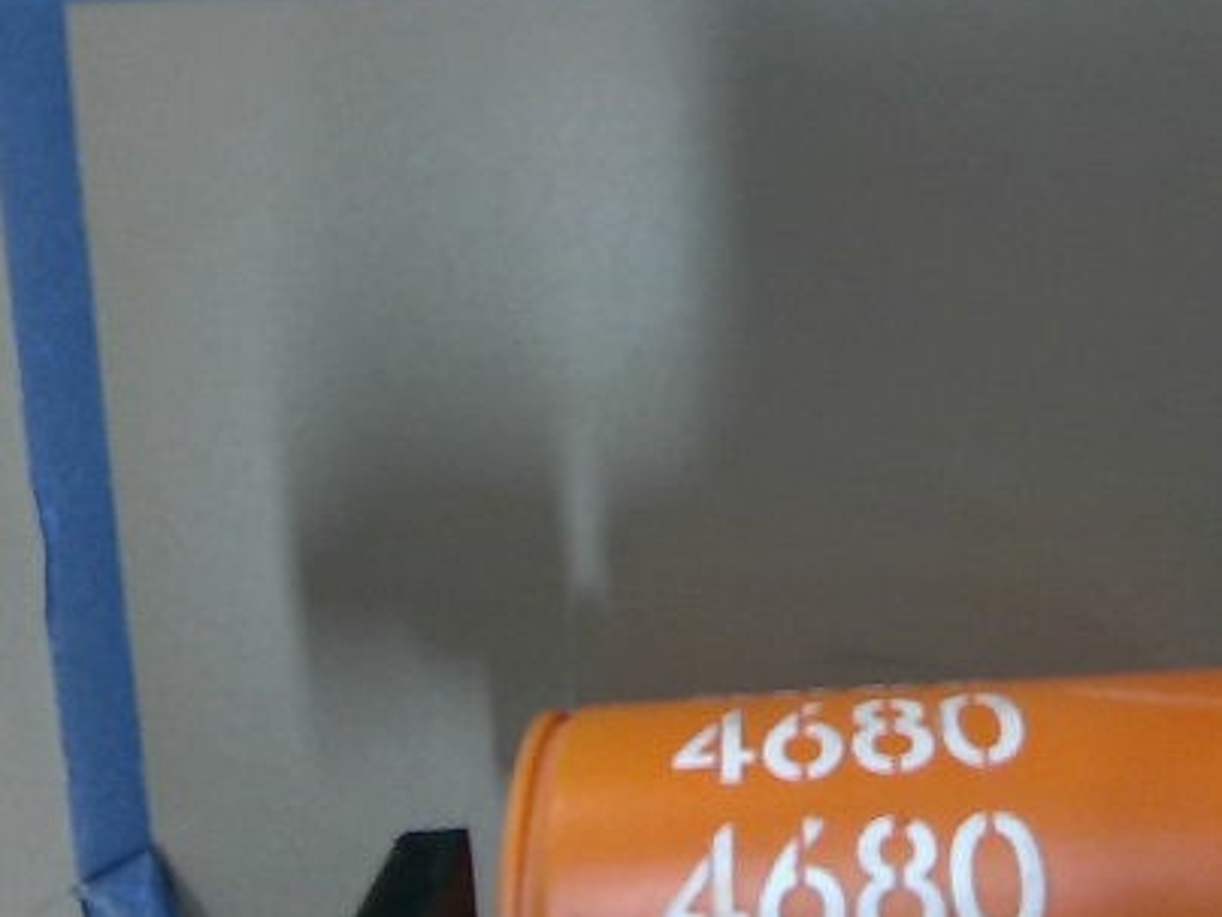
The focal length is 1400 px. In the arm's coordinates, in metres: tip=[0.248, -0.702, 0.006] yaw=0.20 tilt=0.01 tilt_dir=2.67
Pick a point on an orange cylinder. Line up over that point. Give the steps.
Orange cylinder: at (924, 894)
Spot straight below the gripper: (891, 853)
Gap right in the image ≈ 0.002 m
Gap up in the image ≈ 0.013 m, ignoring height (the point only appears below the landing spot because of the viewpoint)
Image right, in the arm's axes = (cos(yaw), sin(yaw)) = (cos(0.20), sin(0.20)) = (0.980, 0.199)
Image up, in the arm's axes = (-sin(yaw), cos(yaw)) = (-0.199, 0.980)
Move = gap right × image right + gap up × image up = 0.002 × (0.980, 0.199) + 0.013 × (-0.199, 0.980) = (-0.001, 0.013) m
Target = tip + move = (0.248, -0.702) + (-0.001, 0.013) = (0.247, -0.689) m
Length of the move = √((-0.001)² + 0.013²) = 0.013 m
Lined up already (within 0.02 m)? 0.013 < 0.02, so yes
